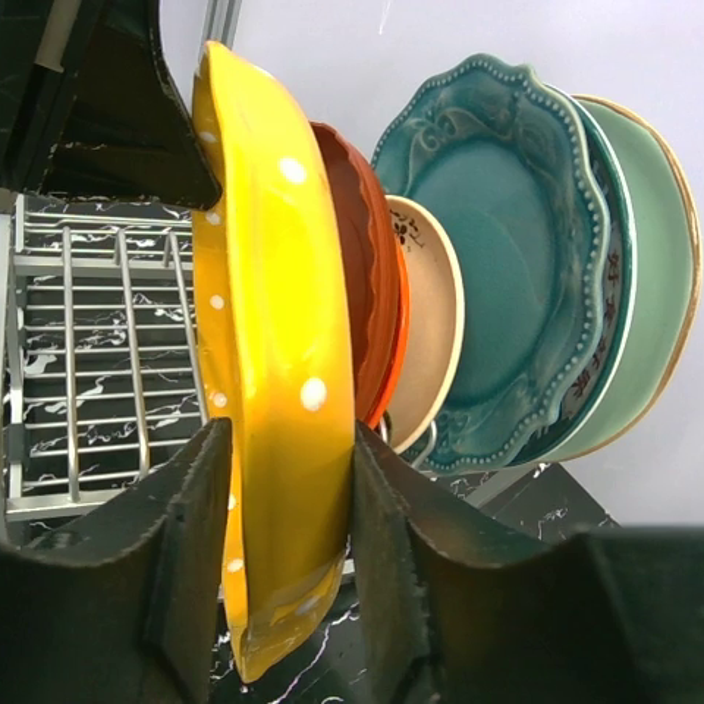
Prompt: In which direction and by how much should the end effector translate sideways to align with the mint green plate at (665, 216) in centimeters?
Response: Estimate: 15.2 cm right.

